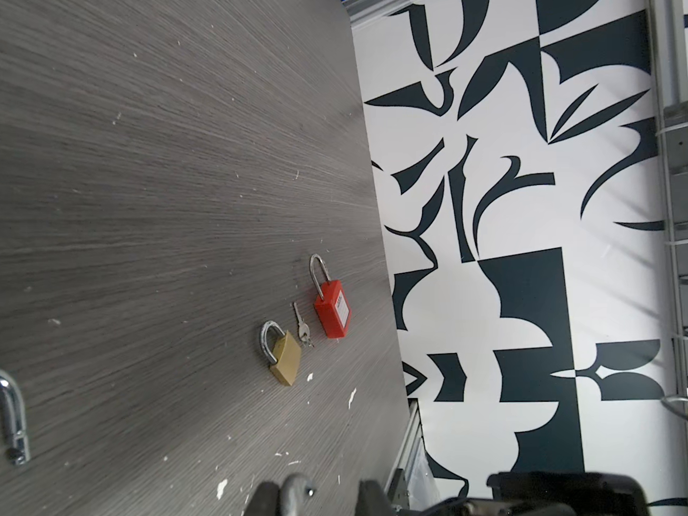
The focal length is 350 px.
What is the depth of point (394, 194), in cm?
71.2
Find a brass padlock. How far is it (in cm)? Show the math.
Location: (284, 354)
Edges: (269, 320), (294, 379)
Size in the image = √((294 - 269)² + (379 - 320)²) = 64 px
Actual size ≈ 5.0 cm
Distance from the camera = focal length × actual size / size in the image = 350 × 5.0 / 64 = 27.3 cm
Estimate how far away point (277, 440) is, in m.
0.276
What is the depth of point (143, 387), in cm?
17.6
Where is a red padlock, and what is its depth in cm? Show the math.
Location: (329, 304)
Edges: (314, 254), (341, 337)
Size in the image = √((341 - 314)² + (337 - 254)²) = 87 px
Actual size ≈ 8.8 cm
Distance from the camera = focal length × actual size / size in the image = 350 × 8.8 / 87 = 35.4 cm
